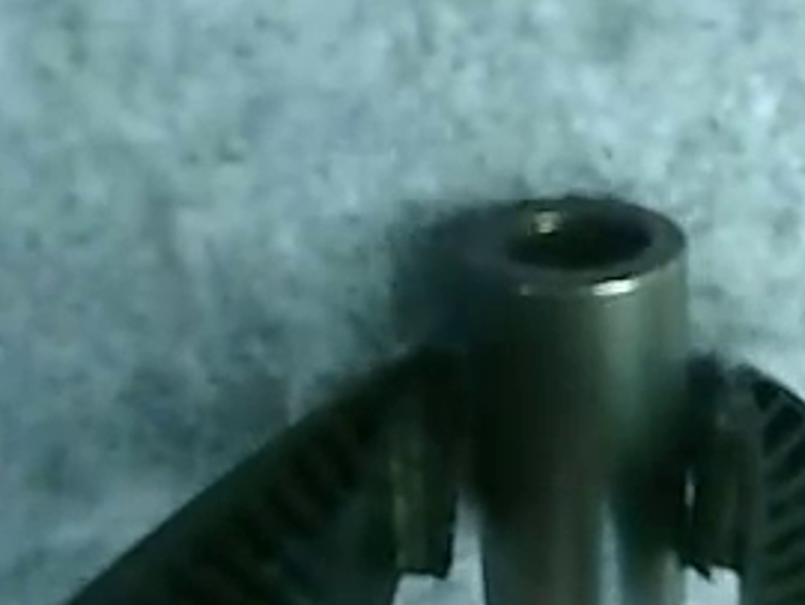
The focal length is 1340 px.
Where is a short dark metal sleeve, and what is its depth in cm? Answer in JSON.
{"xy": [570, 293], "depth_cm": 10.0}
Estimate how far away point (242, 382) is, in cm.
11.6
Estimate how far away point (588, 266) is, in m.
0.112
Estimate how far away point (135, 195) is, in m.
0.109
